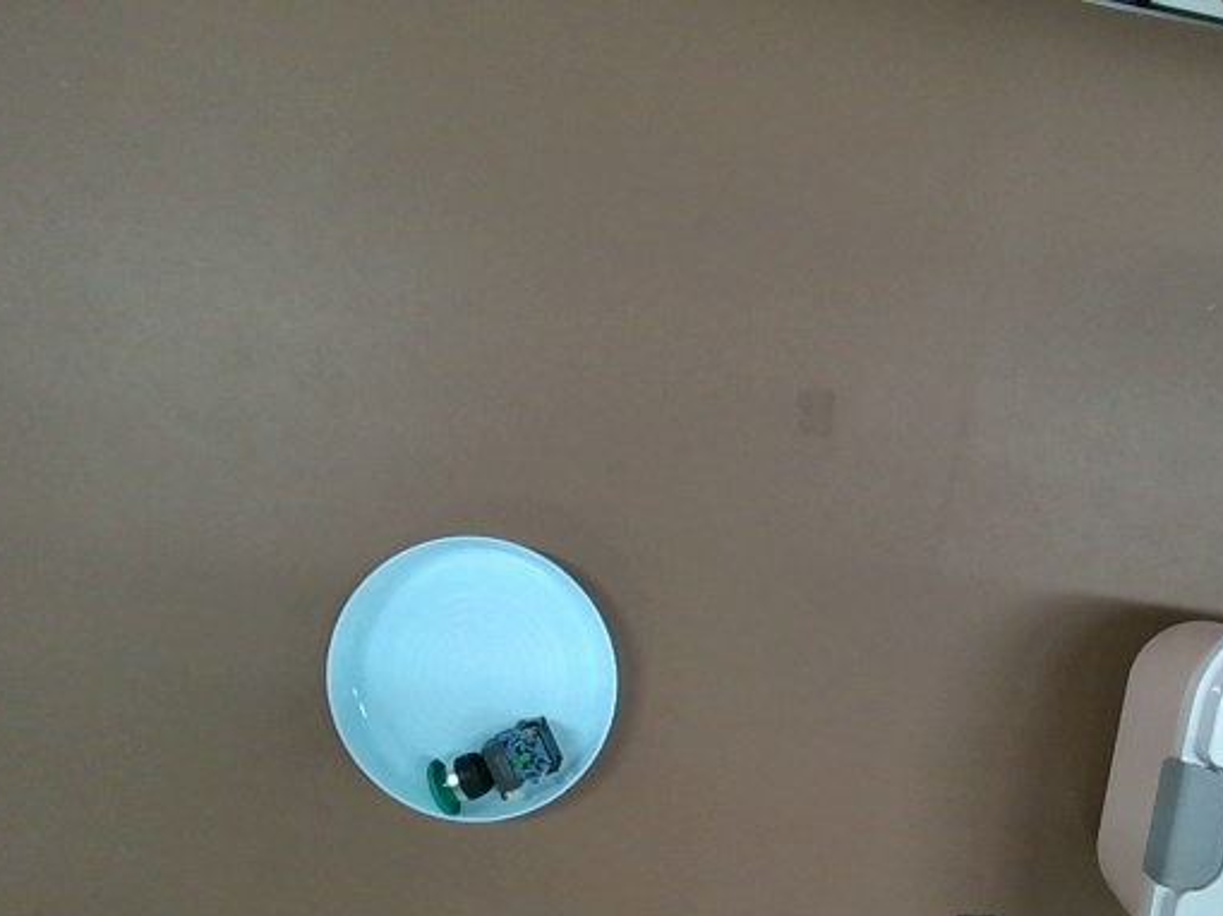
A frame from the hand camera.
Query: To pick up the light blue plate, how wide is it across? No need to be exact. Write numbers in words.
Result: one hundred eighty-six millimetres
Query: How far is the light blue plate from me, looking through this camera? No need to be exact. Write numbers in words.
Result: six hundred ten millimetres
